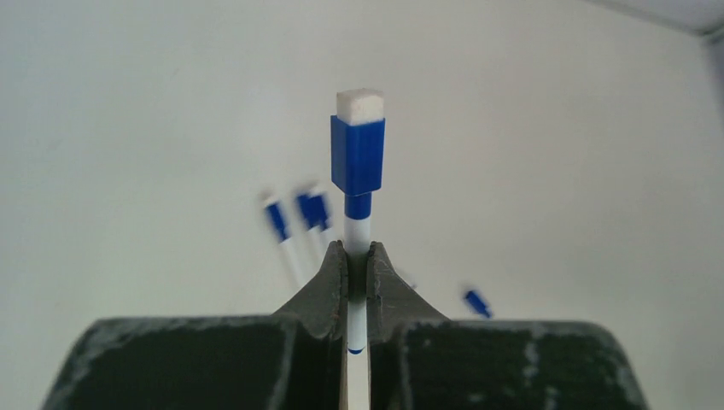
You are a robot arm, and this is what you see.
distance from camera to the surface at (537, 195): 45.3 cm
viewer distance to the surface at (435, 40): 45.8 cm
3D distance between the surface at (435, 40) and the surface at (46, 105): 40.6 cm
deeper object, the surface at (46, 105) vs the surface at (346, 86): the surface at (346, 86)
